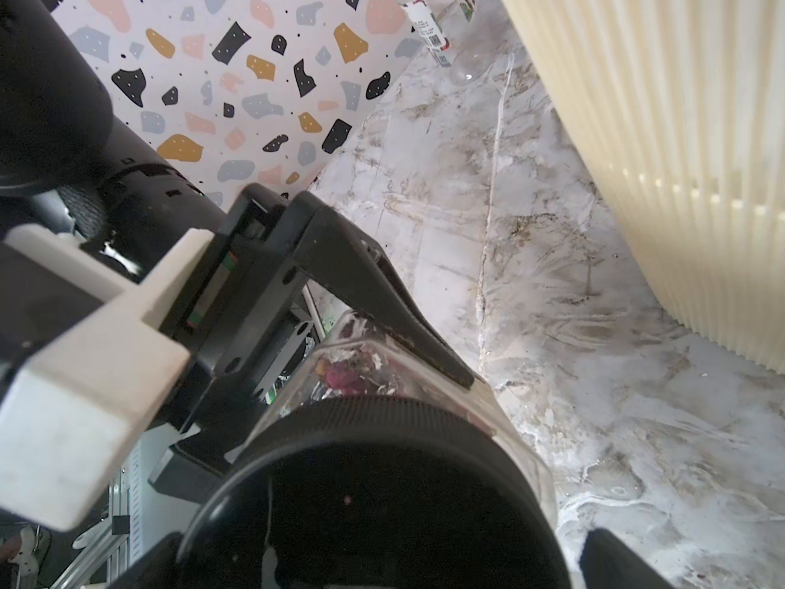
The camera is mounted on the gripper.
In this image, the ribbed bin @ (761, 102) sits on the gripper's right.
The distance between the camera and the ribbed bin comes out to 78 millimetres.
To point right at the ribbed bin, the image-frame shift for the gripper is up.
